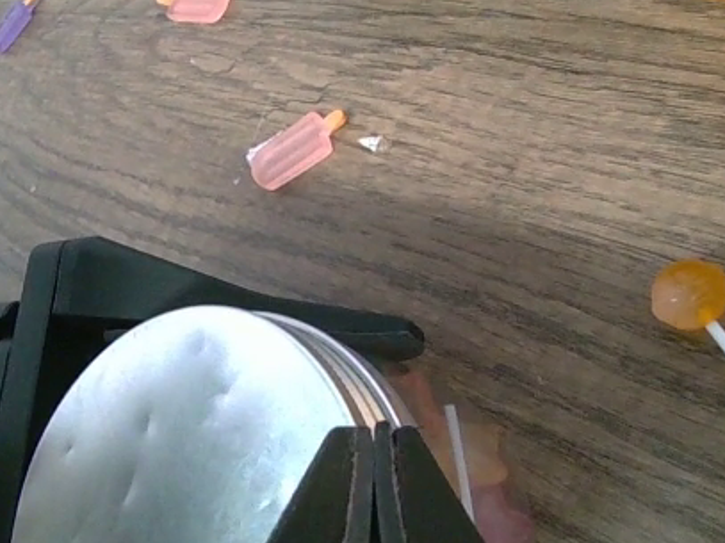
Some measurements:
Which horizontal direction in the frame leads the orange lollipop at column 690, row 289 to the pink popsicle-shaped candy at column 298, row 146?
Left
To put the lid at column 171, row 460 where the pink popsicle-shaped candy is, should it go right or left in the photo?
Right
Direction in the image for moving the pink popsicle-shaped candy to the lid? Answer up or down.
Down
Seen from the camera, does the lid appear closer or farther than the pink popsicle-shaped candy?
Closer
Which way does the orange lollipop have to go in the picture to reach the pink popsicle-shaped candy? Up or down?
Up
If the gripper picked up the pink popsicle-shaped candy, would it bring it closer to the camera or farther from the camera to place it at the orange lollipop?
Closer
